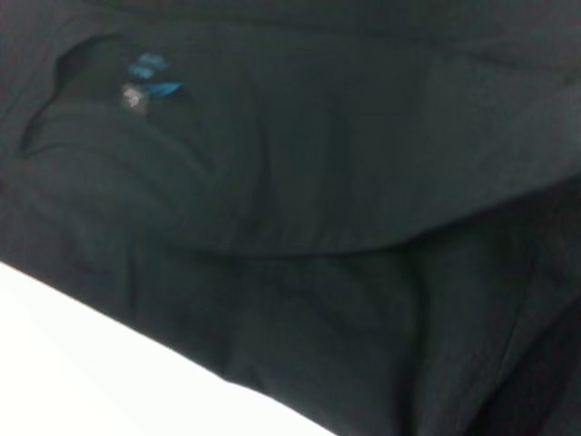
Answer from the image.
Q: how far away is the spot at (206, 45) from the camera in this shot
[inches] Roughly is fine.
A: Close to 13 inches.
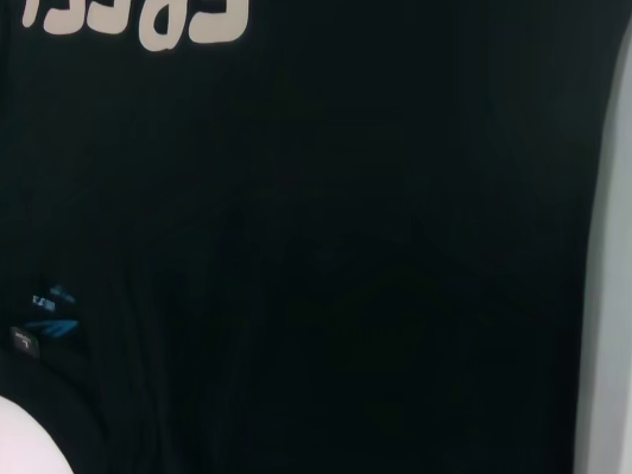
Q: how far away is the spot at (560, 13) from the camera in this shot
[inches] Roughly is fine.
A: Close to 9 inches.
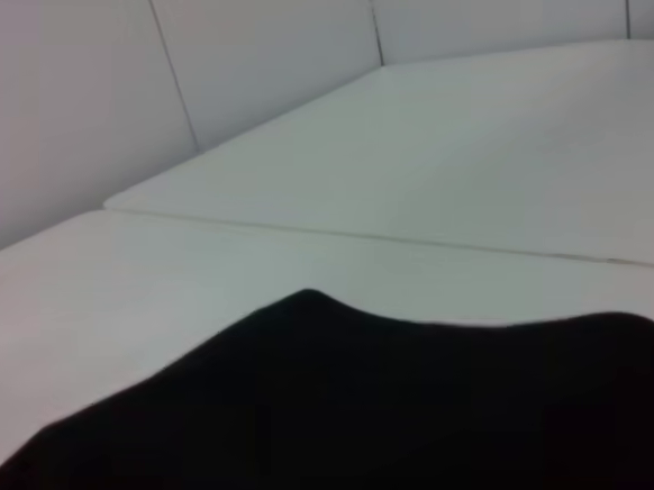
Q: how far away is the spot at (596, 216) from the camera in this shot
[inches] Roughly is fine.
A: Close to 18 inches.
